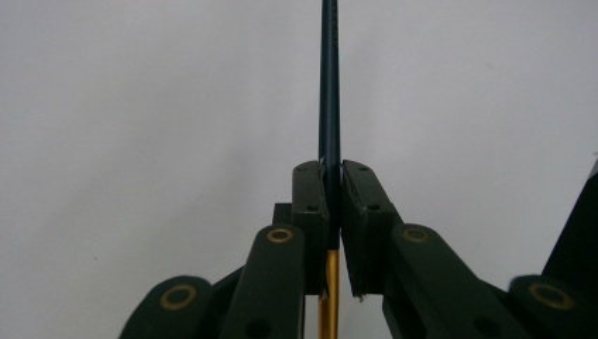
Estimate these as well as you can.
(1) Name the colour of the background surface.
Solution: Pale grey
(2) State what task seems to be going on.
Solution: The gripper seems to be holding a thin stick-like object, perhaps to move or place it.
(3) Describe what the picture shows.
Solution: A black two-fingered gripper holds a slender dark blue rod with a gold-coloured section against a plain pale surface, with a dark shape at the right edge.
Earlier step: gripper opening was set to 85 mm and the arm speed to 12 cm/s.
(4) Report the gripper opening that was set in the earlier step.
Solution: The gripper opening was set to 85 mm.
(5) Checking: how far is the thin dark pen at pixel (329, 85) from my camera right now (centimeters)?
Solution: 9.6
